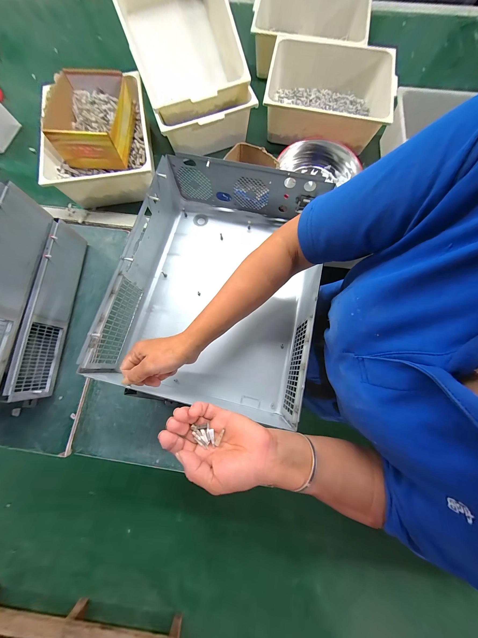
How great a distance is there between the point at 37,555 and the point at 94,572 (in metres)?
0.294

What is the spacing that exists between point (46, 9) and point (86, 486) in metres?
2.428

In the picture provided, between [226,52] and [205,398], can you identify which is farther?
[226,52]

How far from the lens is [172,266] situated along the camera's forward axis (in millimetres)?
449

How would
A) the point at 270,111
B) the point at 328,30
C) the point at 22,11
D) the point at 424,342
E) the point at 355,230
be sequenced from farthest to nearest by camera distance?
1. the point at 22,11
2. the point at 328,30
3. the point at 270,111
4. the point at 355,230
5. the point at 424,342

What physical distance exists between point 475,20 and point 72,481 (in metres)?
2.803

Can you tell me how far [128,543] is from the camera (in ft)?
3.716

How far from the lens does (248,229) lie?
1.517 ft

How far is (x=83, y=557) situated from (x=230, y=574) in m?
0.829

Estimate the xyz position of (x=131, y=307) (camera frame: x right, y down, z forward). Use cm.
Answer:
(-20.1, -2.2, 38.2)

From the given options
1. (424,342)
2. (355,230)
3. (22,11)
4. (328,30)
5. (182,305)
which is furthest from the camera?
(22,11)

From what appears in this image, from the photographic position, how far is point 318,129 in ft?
1.946

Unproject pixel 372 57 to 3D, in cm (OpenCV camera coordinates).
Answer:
(44.4, -87.2, 68.1)

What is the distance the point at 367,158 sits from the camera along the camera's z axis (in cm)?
74.1

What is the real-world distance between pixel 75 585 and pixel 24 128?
200.4cm

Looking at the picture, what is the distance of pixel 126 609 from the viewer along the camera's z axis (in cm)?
100.3

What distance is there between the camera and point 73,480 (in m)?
1.171

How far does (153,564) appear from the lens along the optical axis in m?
1.111

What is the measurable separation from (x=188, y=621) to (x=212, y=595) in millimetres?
147

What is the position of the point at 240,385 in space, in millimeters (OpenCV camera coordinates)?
(2, 127, 390)

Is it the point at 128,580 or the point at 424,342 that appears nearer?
the point at 424,342

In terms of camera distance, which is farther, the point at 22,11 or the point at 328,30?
the point at 22,11

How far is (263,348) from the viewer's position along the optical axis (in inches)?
15.75
